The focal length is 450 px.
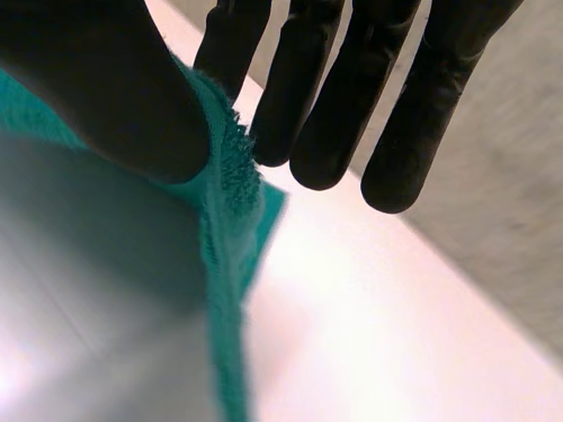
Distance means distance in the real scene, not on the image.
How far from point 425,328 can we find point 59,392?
40.4cm

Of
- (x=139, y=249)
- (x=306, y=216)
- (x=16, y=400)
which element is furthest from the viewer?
(x=306, y=216)

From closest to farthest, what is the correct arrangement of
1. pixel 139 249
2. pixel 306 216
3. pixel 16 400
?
pixel 16 400 < pixel 139 249 < pixel 306 216

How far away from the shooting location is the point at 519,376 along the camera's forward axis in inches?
22.64

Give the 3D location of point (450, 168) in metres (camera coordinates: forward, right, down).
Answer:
(0.662, 0.247, -0.063)

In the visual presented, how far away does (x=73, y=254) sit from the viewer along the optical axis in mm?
345

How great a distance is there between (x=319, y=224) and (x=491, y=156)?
0.273 metres

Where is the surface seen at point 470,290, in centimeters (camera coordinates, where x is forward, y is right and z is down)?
(65.0, 26.7, 11.3)

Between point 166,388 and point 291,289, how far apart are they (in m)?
0.174

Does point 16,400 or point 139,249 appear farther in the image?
point 139,249

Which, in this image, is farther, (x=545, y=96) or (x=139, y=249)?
(x=545, y=96)

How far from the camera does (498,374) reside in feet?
1.815

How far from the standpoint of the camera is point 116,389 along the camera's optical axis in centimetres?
30.0

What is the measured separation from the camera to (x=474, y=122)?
633mm

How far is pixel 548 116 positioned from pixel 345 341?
404 mm

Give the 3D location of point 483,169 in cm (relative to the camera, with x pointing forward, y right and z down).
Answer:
(64.3, 28.5, -5.9)

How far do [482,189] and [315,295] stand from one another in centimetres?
32.8

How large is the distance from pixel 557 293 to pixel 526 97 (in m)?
0.273

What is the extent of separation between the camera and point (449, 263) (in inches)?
26.58

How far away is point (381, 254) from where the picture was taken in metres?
0.592

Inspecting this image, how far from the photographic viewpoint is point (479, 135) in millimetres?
634

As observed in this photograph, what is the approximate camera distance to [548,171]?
1.988 feet

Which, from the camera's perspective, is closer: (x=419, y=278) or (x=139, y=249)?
(x=139, y=249)
